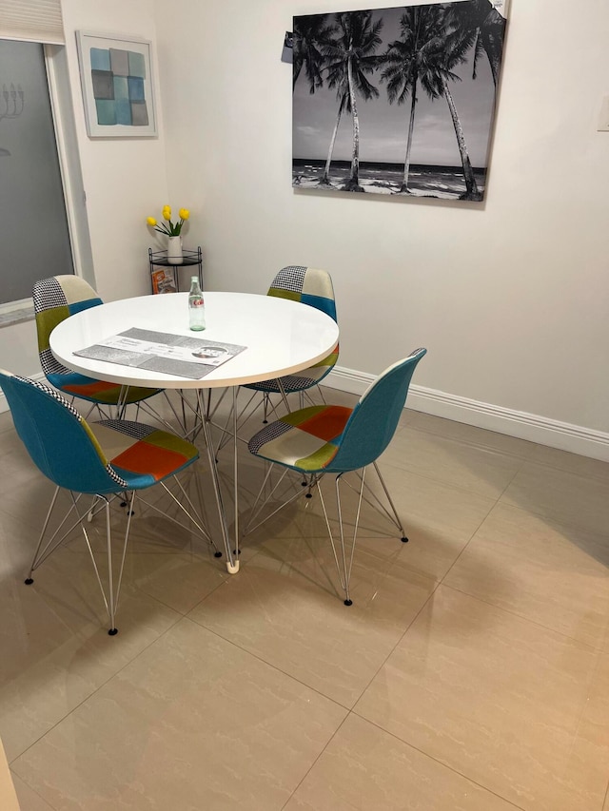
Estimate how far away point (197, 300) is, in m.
2.439
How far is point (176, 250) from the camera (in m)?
4.160
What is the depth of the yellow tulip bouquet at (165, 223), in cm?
416.4
